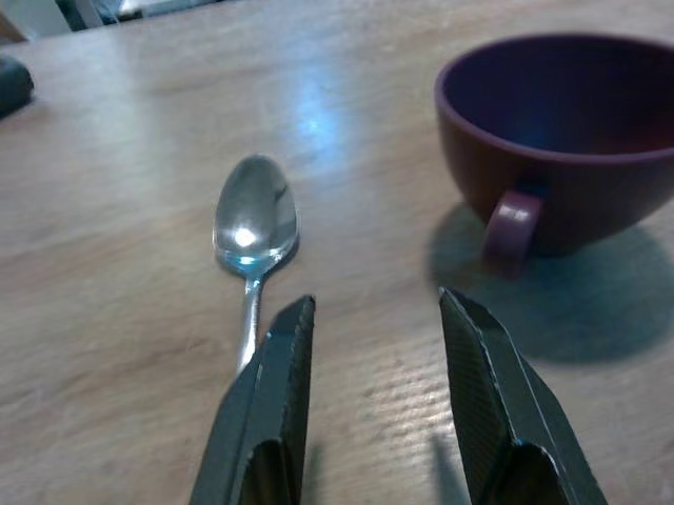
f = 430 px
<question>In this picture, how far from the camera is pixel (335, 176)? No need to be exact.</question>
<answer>about 24 cm</answer>
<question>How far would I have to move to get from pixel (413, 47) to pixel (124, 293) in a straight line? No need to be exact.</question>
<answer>about 30 cm</answer>
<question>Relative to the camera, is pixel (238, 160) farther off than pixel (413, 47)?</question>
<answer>no</answer>
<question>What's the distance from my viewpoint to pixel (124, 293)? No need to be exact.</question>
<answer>about 20 cm</answer>
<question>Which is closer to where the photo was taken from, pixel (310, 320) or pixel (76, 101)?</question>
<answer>pixel (310, 320)</answer>
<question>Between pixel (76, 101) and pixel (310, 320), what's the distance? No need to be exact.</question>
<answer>about 37 cm</answer>
